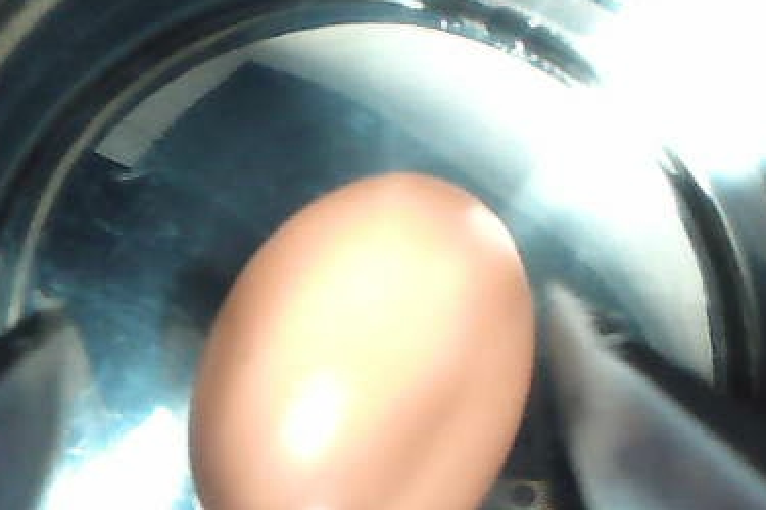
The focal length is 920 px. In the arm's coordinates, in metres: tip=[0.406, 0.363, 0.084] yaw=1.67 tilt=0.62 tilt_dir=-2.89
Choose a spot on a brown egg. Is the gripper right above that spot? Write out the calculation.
Brown egg: at (366, 376)
Going straight down, the gripper lands at: (317, 327)
Offset right in the picture ≈ 0.007 m
Offset up in the picture ≈ -0.007 m
Picture right, in the arm's axes = (cos(yaw), sin(yaw)) = (cos(1.67), sin(1.67)) = (-0.099, 0.995)
Picture up, in the arm's axes = (-sin(yaw), cos(yaw)) = (-0.995, -0.099)
Move = offset right × picture right + offset up × picture up = 0.007 × (-0.099, 0.995) + (-0.007) × (-0.995, -0.099) = (0.006, 0.008) m
Target = tip + move = (0.406, 0.363) + (0.006, 0.008) = (0.412, 0.371) m
Distance to move = √(0.006² + 0.008²) = 0.010 m
Lined up (within 0.02 m)? 0.010 < 0.02, so yes
